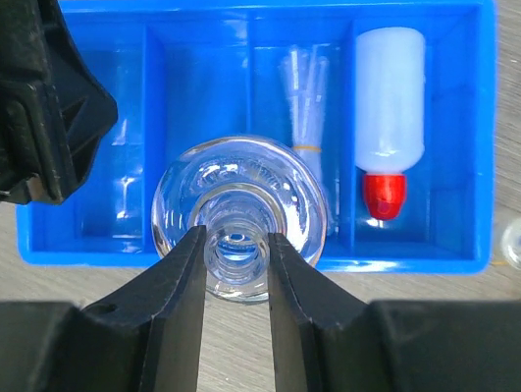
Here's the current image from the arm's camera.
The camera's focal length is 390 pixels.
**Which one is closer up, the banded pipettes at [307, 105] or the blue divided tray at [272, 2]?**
It's the blue divided tray.

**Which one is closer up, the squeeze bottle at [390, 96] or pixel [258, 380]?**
It's the squeeze bottle at [390, 96].

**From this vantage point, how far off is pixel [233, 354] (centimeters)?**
It's about 36.6 cm away.

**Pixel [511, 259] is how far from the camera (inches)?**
Its depth is about 10.7 in.

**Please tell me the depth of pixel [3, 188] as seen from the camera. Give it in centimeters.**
That's 12.9 cm.

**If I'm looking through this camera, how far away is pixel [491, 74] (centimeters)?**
Around 26.8 cm.

